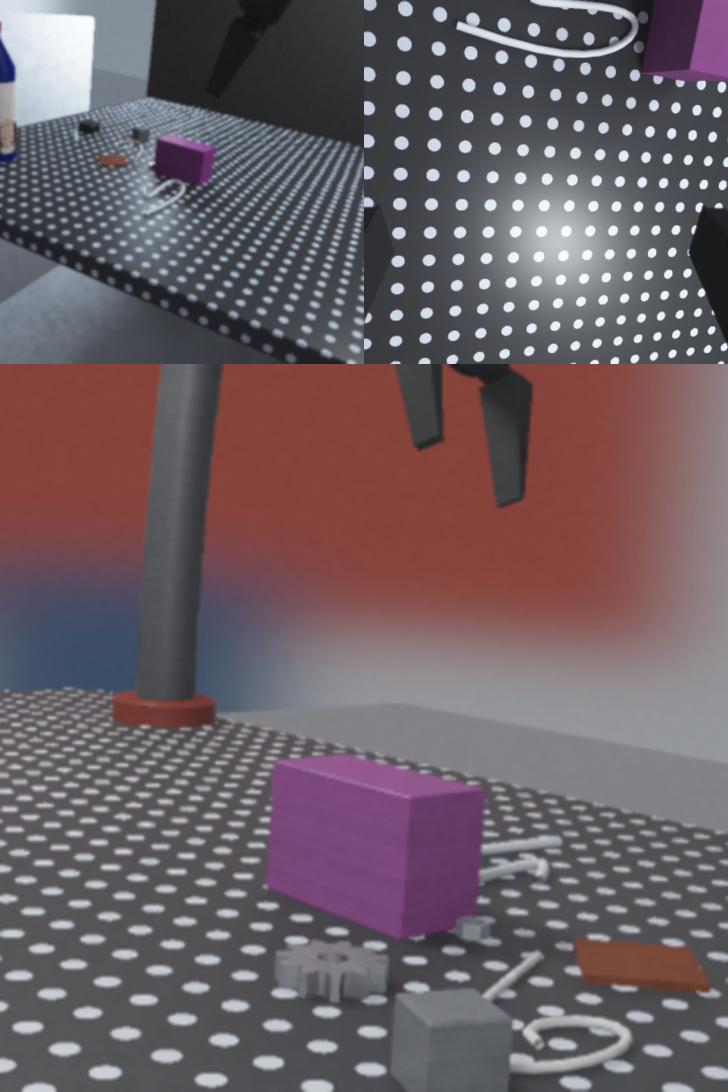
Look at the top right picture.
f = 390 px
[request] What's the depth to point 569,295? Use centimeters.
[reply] 36.4 centimeters
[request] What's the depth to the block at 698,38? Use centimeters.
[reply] 27.7 centimeters
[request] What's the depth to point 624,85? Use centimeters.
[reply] 33.5 centimeters
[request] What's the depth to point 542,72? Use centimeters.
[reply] 31.0 centimeters
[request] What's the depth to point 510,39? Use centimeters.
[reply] 29.1 centimeters
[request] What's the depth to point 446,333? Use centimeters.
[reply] 33.2 centimeters
